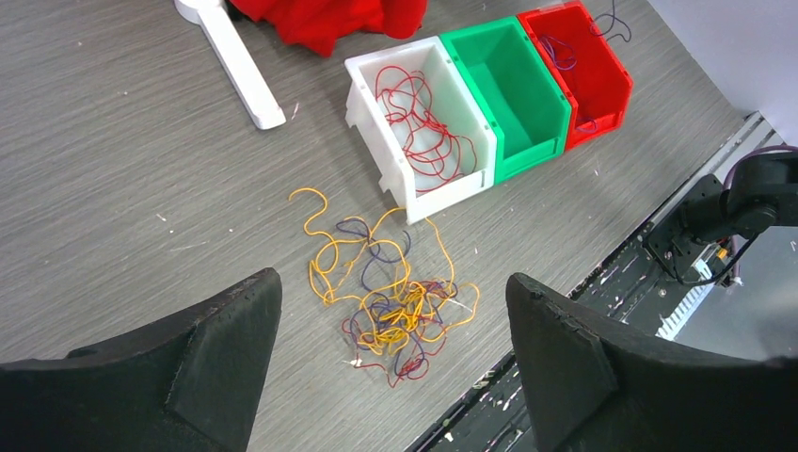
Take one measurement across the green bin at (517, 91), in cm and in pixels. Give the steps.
Physical span ≈ 18.2 cm
Edge pixels: (487, 24), (540, 163)
Span in pixels = √((540 - 487)² + (163 - 24)²) = 149 px
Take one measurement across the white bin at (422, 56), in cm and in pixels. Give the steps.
Physical span ≈ 18.6 cm
Edge pixels: (381, 51), (458, 201)
Span in pixels = √((458 - 381)² + (201 - 51)²) = 169 px
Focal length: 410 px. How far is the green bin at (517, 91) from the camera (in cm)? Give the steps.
Depth = focal length · physical span / span in pixels = 410 · 18.2 / 149 = 50.1 cm
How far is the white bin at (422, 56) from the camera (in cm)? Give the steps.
Depth = focal length · physical span / span in pixels = 410 · 18.6 / 169 = 45.1 cm
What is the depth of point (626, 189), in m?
0.588
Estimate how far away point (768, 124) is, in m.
0.714
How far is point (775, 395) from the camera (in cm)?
4.6
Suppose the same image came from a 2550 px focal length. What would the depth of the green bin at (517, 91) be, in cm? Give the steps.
Depth = focal length · physical span / span in pixels = 2550 · 18.2 / 149 = 311.5 cm
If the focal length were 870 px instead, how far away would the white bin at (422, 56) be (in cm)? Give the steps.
Depth = focal length · physical span / span in pixels = 870 · 18.6 / 169 = 95.8 cm
